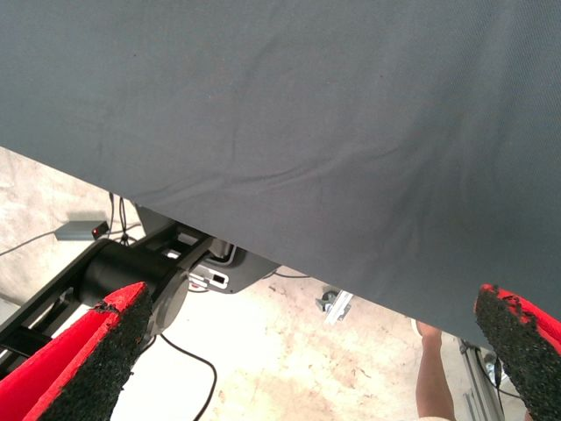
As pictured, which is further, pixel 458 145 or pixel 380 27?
pixel 458 145

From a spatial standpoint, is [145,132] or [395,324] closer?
[145,132]

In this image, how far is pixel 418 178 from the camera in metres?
0.265

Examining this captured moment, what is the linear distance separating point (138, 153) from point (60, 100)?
79mm

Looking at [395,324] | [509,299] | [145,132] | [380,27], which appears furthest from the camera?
[395,324]

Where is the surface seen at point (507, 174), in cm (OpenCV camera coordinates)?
(16.6, -2.3, 24.9)

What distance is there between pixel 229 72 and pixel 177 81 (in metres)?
0.044

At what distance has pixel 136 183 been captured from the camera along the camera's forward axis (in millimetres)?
313

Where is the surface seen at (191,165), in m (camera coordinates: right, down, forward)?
(-0.083, -0.036, 0.295)

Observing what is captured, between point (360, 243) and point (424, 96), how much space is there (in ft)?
0.429

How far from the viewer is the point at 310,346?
5.688ft

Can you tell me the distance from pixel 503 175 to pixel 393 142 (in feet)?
0.282

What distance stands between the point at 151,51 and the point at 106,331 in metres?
0.247

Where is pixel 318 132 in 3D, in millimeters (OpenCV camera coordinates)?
(26, -58, 264)

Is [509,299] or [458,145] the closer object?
[509,299]

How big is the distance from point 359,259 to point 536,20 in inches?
8.22

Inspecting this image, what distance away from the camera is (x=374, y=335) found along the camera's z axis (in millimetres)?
1631

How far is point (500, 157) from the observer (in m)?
0.245

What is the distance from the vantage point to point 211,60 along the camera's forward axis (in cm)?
25.4

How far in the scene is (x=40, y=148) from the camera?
315mm

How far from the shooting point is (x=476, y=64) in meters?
0.221

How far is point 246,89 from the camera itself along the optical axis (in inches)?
10.20

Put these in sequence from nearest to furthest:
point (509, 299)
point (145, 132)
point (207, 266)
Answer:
point (509, 299) < point (145, 132) < point (207, 266)
